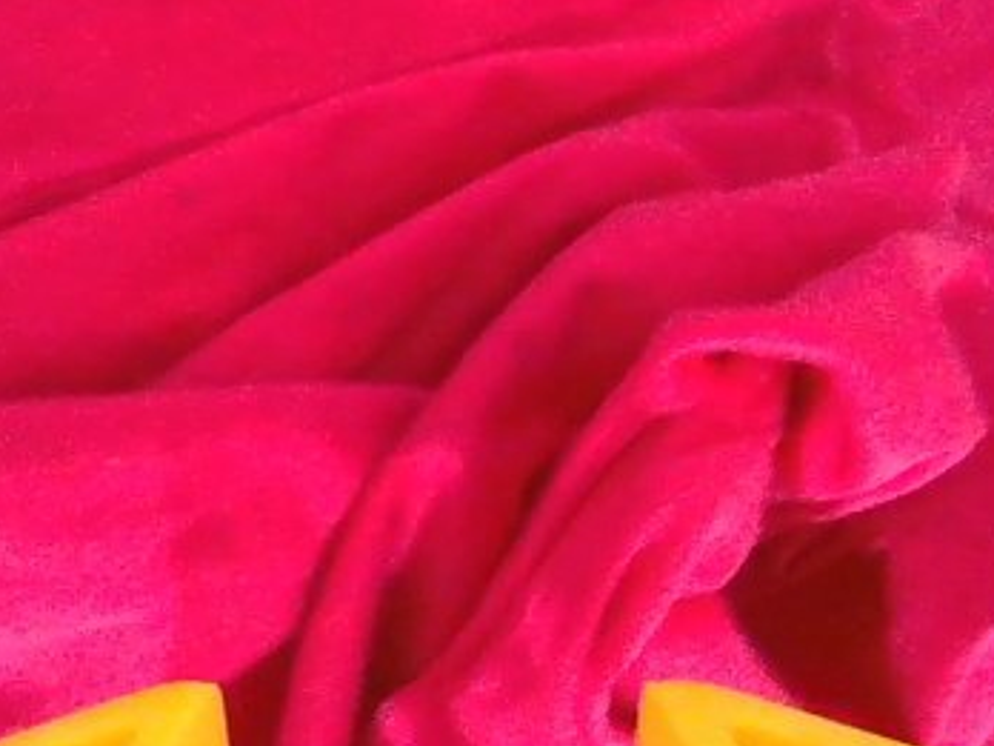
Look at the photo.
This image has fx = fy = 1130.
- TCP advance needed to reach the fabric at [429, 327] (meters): 0.123
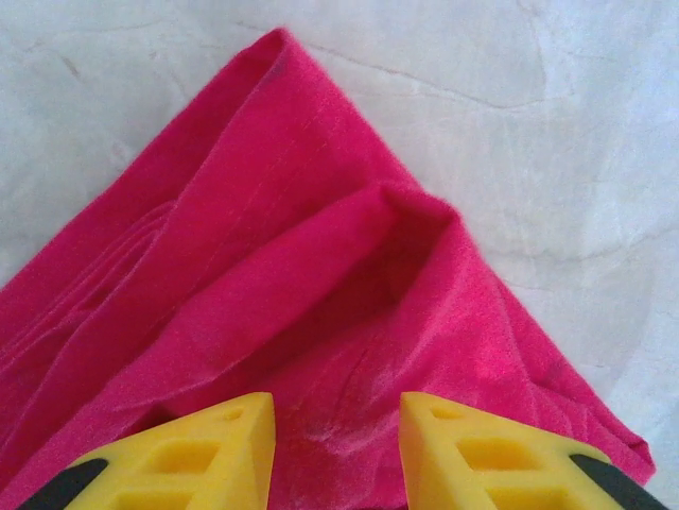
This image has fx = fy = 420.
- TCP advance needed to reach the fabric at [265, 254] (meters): 0.034
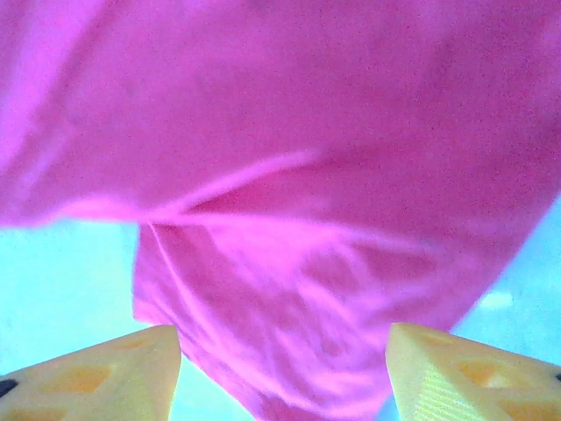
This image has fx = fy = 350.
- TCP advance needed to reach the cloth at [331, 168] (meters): 0.090
